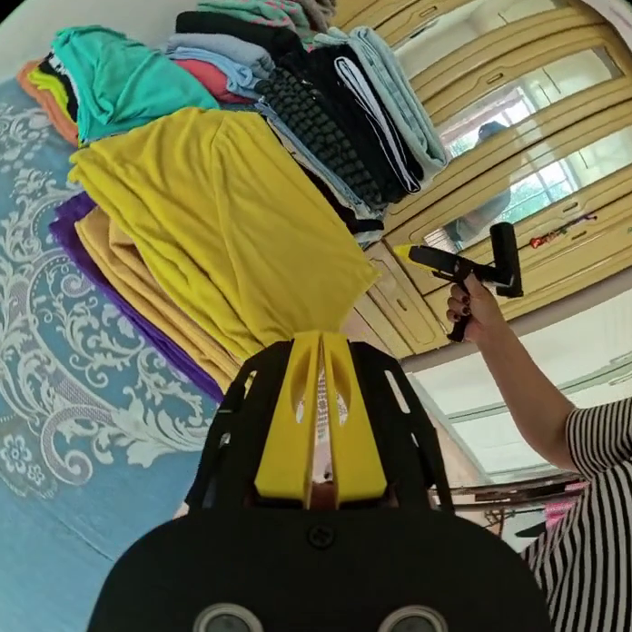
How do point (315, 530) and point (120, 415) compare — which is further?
point (120, 415)

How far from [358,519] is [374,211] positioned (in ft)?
1.496

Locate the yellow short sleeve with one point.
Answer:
[223, 218]

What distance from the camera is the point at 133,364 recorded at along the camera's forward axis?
21.4cm

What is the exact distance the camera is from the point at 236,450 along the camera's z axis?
66 millimetres

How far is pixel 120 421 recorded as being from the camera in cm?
18.1

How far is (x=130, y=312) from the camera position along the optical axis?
8.77 inches

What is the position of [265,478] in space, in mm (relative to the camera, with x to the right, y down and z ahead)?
(-14, 43, 59)

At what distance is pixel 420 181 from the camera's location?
0.360 m

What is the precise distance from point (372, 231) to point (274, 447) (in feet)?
1.470

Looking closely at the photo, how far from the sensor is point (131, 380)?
8.06 inches

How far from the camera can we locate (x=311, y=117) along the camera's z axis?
0.358m

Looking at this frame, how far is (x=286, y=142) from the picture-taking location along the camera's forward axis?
389mm

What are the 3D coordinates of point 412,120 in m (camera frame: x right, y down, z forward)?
(0.134, -0.283, 0.293)

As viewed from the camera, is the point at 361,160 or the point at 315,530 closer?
the point at 315,530

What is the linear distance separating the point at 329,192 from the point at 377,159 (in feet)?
0.315

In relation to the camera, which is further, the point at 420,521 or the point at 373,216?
the point at 373,216
